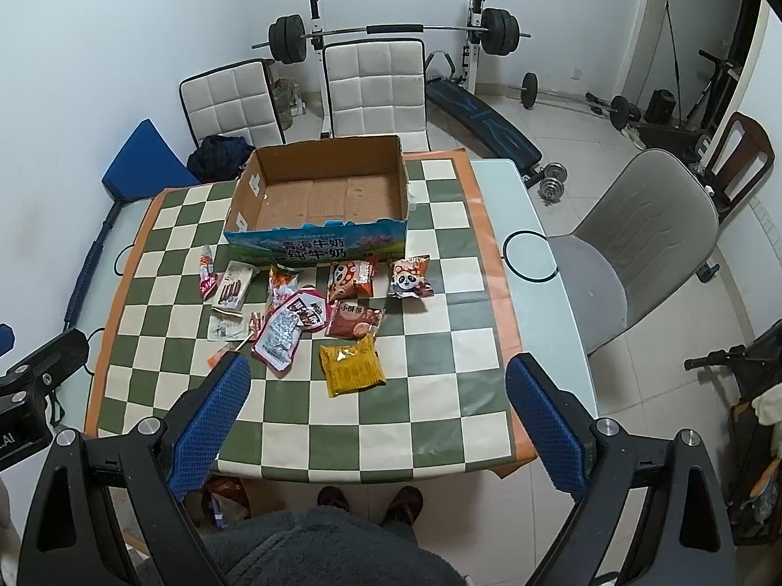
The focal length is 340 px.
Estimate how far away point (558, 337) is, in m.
0.523
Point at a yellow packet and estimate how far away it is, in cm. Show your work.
Location: (352, 367)
Opposite edges: (323, 373), (379, 358)
Size in the image = √((379 - 323)² + (373 - 358)²) = 58 px
Actual size ≈ 9.2 cm
Depth = focal length × actual size / size in the image = 340 × 9.2 / 58 = 53.9 cm
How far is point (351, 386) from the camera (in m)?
0.493
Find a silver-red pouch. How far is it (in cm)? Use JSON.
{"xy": [282, 339], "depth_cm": 52.6}
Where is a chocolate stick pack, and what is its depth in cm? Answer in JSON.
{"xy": [233, 288], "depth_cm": 59.0}
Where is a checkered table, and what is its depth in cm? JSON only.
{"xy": [380, 426], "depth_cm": 46.5}
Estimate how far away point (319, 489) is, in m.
0.968
